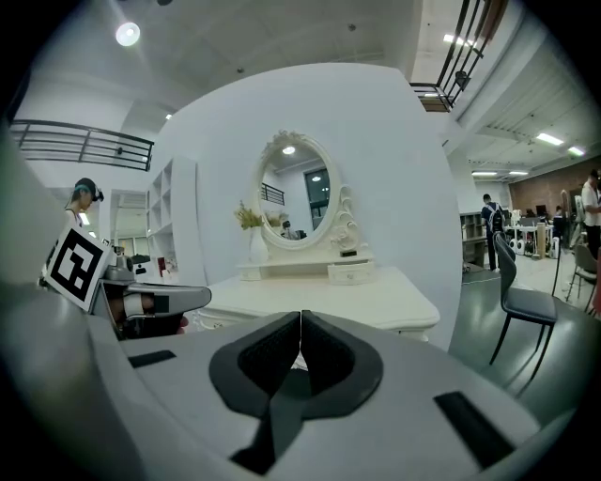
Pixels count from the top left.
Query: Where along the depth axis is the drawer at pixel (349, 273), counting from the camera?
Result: approximately 49.3 centimeters
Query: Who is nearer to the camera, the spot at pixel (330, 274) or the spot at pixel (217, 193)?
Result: the spot at pixel (330, 274)
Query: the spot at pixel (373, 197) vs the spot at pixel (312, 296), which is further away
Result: the spot at pixel (373, 197)
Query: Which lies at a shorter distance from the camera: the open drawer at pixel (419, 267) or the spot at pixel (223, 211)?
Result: I don't see the open drawer anywhere in the frame.
